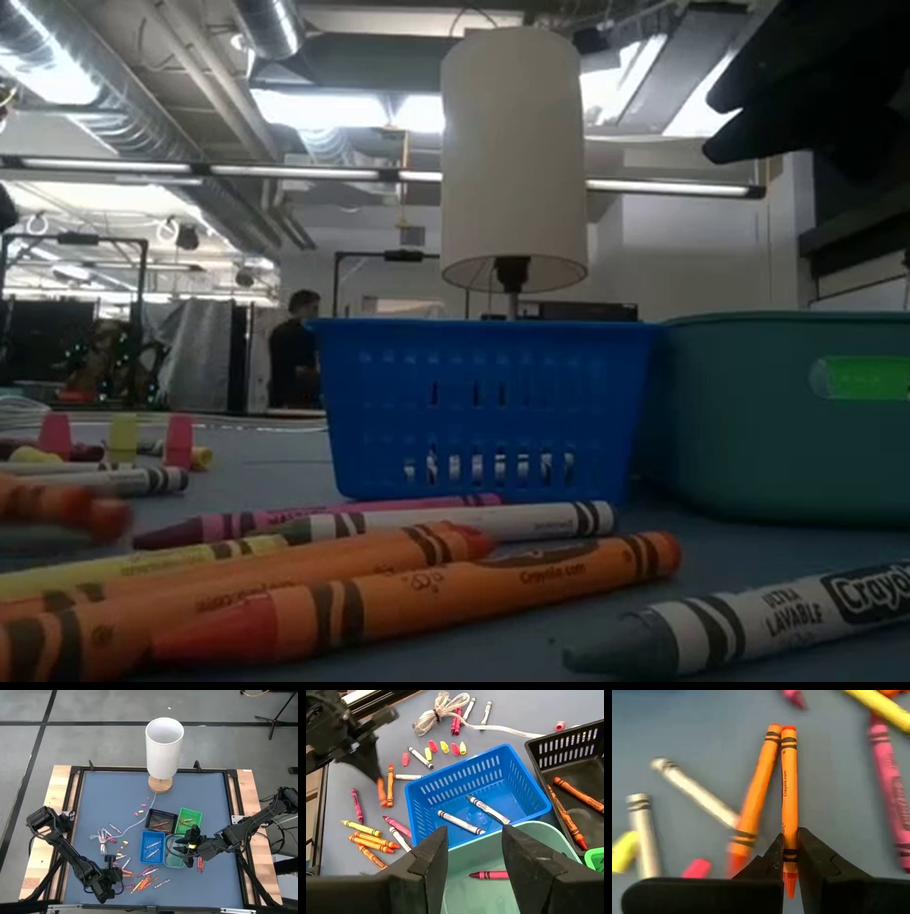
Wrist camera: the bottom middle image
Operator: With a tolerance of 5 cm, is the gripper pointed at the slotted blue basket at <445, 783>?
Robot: Yes.
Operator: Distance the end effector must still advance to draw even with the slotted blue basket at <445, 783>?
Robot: Approximately 18 cm.
